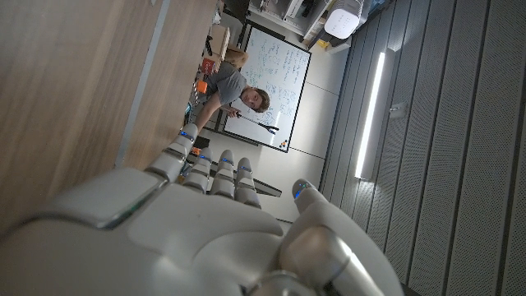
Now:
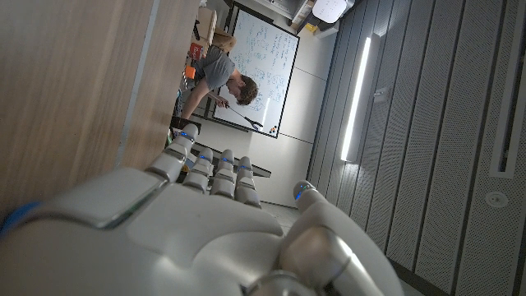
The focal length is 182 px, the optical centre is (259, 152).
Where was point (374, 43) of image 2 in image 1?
[388, 58]
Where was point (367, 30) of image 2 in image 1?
[381, 46]
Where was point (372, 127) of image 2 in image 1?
[389, 143]
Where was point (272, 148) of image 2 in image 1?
[282, 163]
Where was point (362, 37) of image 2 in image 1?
[376, 52]
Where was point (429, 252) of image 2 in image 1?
[460, 286]
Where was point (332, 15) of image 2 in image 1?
[344, 31]
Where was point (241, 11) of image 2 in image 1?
[253, 29]
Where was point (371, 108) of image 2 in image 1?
[386, 123]
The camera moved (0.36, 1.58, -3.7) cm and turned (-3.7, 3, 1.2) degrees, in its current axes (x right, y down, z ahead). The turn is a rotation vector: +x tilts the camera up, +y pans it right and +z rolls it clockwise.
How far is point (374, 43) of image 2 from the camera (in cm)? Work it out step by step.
Same point in image 1: (388, 58)
Lens distortion: small, but non-square pixels can throw off triangulation
Depth by eye ≈ 188.0 cm
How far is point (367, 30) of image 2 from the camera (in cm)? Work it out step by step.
Same point in image 1: (381, 46)
Lens distortion: small, but non-square pixels can throw off triangulation
Depth by eye ≈ 211.4 cm
